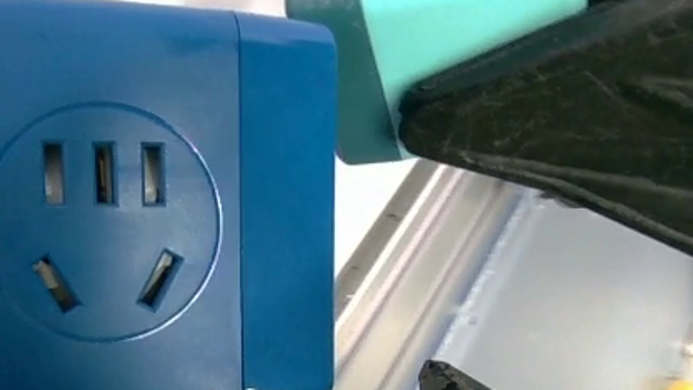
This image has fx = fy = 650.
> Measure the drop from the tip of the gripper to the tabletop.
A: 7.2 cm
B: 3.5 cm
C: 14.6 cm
B
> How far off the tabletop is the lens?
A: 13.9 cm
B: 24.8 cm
A
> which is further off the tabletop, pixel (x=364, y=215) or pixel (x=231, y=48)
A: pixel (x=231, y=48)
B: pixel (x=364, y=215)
A
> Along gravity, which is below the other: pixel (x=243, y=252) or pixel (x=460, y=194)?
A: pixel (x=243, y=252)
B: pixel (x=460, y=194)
B
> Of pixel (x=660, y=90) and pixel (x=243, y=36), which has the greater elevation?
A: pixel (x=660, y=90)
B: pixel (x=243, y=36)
A
